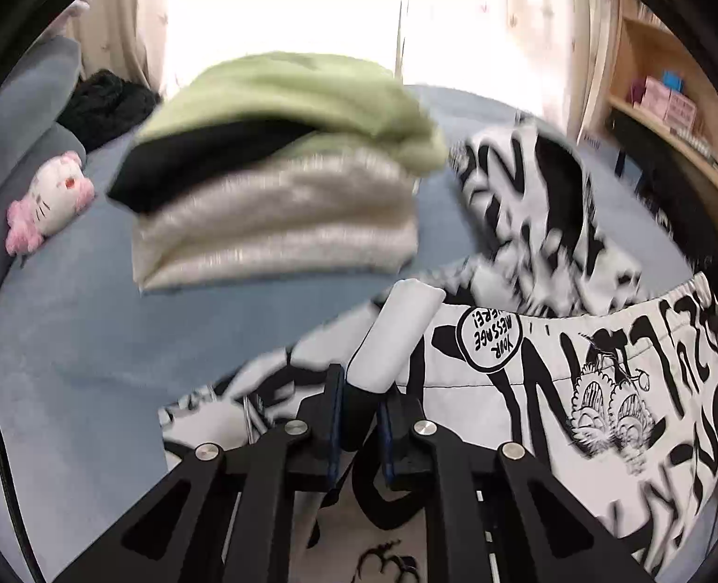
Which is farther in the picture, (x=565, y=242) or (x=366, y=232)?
(x=565, y=242)

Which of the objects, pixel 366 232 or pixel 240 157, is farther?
pixel 366 232

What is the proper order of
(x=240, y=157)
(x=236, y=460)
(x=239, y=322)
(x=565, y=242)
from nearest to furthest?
1. (x=236, y=460)
2. (x=240, y=157)
3. (x=239, y=322)
4. (x=565, y=242)

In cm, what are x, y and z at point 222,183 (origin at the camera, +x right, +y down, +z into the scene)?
(-9.7, -7.7, 17.6)

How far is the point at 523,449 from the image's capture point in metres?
0.063

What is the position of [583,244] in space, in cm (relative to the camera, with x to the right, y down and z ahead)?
(27.9, -6.0, 27.1)

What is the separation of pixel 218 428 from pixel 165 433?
1.74 inches

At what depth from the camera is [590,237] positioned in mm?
267

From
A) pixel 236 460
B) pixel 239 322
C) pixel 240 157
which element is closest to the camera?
pixel 236 460

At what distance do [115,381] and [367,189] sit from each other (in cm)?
25.8

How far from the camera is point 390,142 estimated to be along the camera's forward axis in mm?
182

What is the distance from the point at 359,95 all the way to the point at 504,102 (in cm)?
113.1

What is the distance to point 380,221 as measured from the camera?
0.226 m

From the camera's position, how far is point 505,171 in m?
0.329

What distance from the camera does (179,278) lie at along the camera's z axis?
8.82 inches

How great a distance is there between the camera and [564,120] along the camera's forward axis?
0.793m

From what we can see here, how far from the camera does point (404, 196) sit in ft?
0.675

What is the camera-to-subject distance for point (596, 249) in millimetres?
262

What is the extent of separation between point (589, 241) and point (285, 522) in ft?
1.290

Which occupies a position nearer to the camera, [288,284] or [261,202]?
[261,202]

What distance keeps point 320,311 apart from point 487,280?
0.143m

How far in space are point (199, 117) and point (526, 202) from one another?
14.13 inches

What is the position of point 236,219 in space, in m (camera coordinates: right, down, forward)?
(-0.090, -0.054, 0.193)
